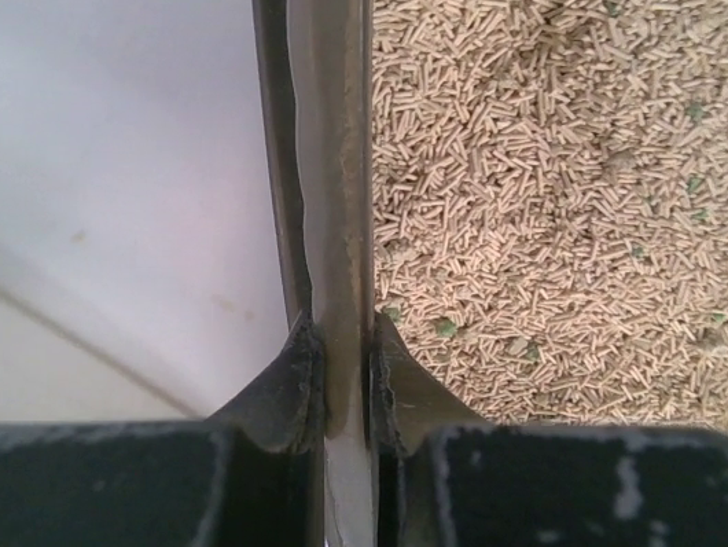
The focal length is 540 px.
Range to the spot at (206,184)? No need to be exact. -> about 22 cm
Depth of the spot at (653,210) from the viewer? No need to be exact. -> about 22 cm
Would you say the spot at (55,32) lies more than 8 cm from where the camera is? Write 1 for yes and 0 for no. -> 1
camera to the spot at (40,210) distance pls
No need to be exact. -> about 24 cm
